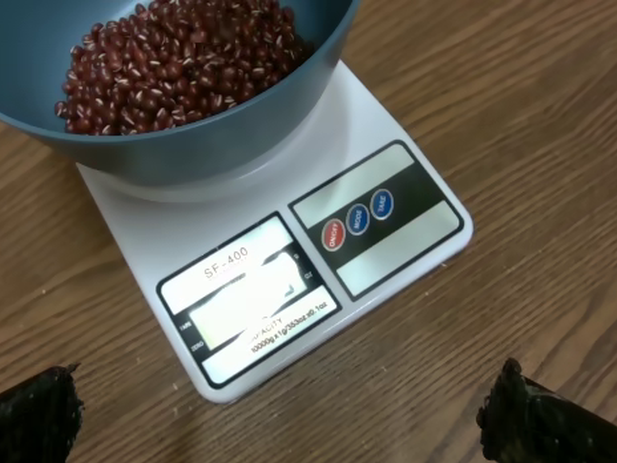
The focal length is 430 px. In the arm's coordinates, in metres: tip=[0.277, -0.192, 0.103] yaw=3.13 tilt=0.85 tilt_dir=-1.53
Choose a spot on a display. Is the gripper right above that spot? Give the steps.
Display: at (249, 297)
Spot straight below the gripper: (301, 408)
Gap right in the image: about -0.024 m
Gap up in the image: about 0.047 m
Image right, in the arm's axes = (cos(yaw), sin(yaw)) = (cos(3.13), sin(3.13)) = (-1.000, 0.012)
Image up, in the arm's axes = (-sin(yaw), cos(yaw)) = (-0.012, -1.000)
Move = gap right * image right + gap up * image up = -0.024 * (-1.000, 0.012) + 0.047 * (-0.012, -1.000) = (0.023, -0.047) m
New position = tip + move = (0.277, -0.192) + (0.023, -0.047) = (0.300, -0.239) m
Distance to move = sqrt(0.023^2 + (-0.047)^2) = 0.052 m
Lined up (within 0.02 m)? 0.052 >= 0.02, so no
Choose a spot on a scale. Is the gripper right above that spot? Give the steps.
Scale: at (271, 248)
Spot straight below the gripper: (301, 408)
Gap right in the image: about -0.014 m
Gap up in the image: about 0.070 m
Image right, in the arm's axes = (cos(yaw), sin(yaw)) = (cos(3.13), sin(3.13)) = (-1.000, 0.012)
Image up, in the arm's axes = (-sin(yaw), cos(yaw)) = (-0.012, -1.000)
Move = gap right * image right + gap up * image up = -0.014 * (-1.000, 0.012) + 0.070 * (-0.012, -1.000) = (0.013, -0.070) m
New position = tip + move = (0.277, -0.192) + (0.013, -0.070) = (0.290, -0.262) m
Distance to move = sqrt(0.013^2 + (-0.070)^2) = 0.071 m
Lined up (within 0.02 m)? 0.071 >= 0.02, so no
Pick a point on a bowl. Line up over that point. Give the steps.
Bowl: at (3, 40)
Spot straight below the gripper: (301, 408)
Gap right in the image: about -0.129 m
Gap up in the image: about 0.147 m
Image right, in the arm's axes = (cos(yaw), sin(yaw)) = (cos(3.13), sin(3.13)) = (-1.000, 0.012)
Image up, in the arm's axes = (-sin(yaw), cos(yaw)) = (-0.012, -1.000)
Move = gap right * image right + gap up * image up = -0.129 * (-1.000, 0.012) + 0.147 * (-0.012, -1.000) = (0.127, -0.149) m
New position = tip + move = (0.277, -0.192) + (0.127, -0.149) = (0.404, -0.341) m
Distance to move = sqrt(0.127^2 + (-0.149)^2) = 0.196 m
Lined up before moving (within 0.02 m)? 0.196 >= 0.02, so no
